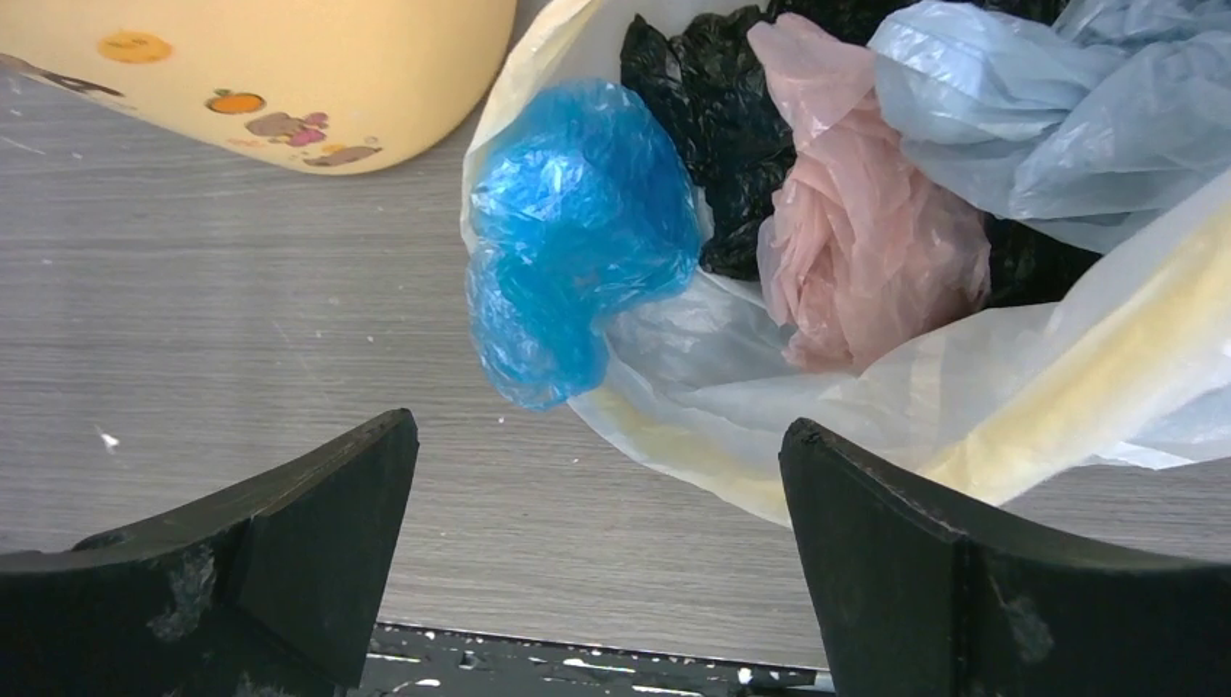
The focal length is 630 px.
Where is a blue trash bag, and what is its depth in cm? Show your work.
Pixel: (579, 247)
Endpoints: (474, 338), (664, 130)
Apparent size = sqrt((664 - 474)^2 + (338 - 130)^2) = 282 px
Actual size: about 11.9 cm
Distance from the camera = focal length * actual size / apparent size = 630 * 11.9 / 282 = 26.6 cm
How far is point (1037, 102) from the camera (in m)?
0.162
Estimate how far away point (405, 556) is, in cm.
37.8
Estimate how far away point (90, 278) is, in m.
0.409
